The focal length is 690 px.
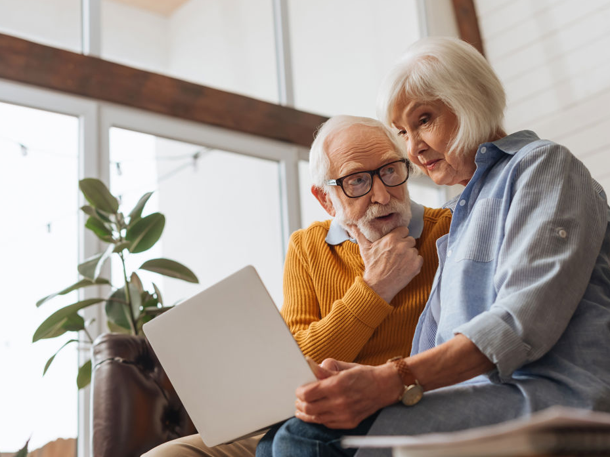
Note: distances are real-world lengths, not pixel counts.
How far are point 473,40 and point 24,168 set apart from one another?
114 inches

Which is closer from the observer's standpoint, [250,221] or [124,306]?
[124,306]

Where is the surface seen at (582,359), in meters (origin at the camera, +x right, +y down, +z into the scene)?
(0.39, 0.18, 0.95)

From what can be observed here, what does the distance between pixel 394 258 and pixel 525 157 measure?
22.0 inches

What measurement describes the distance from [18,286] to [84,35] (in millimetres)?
1210

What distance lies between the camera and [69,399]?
280 cm

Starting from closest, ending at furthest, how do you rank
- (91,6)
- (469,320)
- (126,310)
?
(469,320)
(126,310)
(91,6)

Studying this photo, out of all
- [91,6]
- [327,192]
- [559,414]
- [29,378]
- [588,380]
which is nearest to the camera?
[559,414]

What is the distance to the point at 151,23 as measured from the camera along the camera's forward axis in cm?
351

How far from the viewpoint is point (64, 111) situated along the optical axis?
3.03 metres

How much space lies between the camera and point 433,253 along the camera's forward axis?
1695 millimetres

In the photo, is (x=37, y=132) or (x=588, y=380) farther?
(x=37, y=132)

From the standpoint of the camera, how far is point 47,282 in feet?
9.53

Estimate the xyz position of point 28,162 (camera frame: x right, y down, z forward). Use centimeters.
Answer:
(-117, -28, 296)

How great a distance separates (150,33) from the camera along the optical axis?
3.50m

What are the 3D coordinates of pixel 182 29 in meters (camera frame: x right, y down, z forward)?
(-0.64, -1.03, 3.58)

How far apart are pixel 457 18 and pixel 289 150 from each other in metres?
1.59

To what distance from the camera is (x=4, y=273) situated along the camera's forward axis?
112 inches

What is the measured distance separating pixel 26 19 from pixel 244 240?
1433mm

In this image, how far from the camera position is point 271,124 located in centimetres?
368

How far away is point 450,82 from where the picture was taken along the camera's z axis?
1.35 meters

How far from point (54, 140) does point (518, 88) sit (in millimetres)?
2788

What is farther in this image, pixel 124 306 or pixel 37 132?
pixel 37 132
